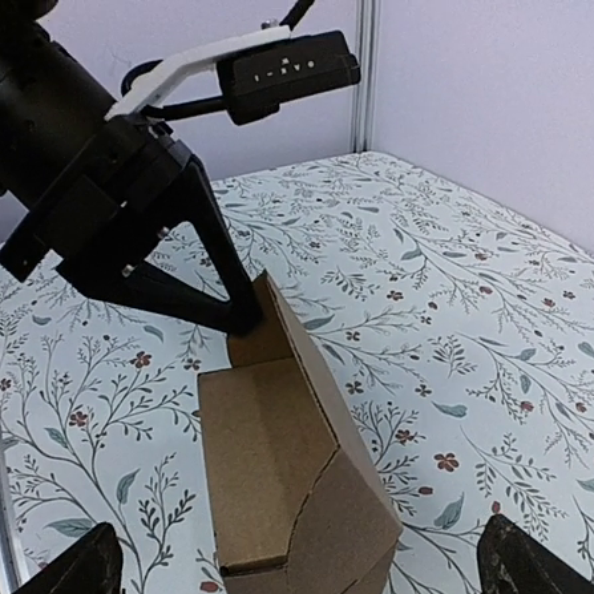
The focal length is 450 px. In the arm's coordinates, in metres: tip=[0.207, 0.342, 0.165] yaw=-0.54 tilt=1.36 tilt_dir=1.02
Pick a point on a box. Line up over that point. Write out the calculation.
Box: pixel (306, 521)
Where the gripper would land: below the picture
Error right in the picture ≈ 0.003 m
Error up in the picture ≈ 0.016 m
Picture right, in the arm's axes = (cos(yaw), sin(yaw)) = (cos(-0.54), sin(-0.54)) = (0.858, -0.514)
Picture up, in the arm's axes = (-sin(yaw), cos(yaw)) = (0.514, 0.858)
Move = error right · picture right + error up · picture up = 0.003 · (0.858, -0.514) + 0.016 · (0.514, 0.858) = (0.011, 0.012) m
Target = tip + move = (0.207, 0.342) + (0.011, 0.012) = (0.218, 0.354) m
Distance to move = √(0.011² + 0.012²) = 0.016 m
Already lined up (within 0.02 m)? 0.016 < 0.02, so yes
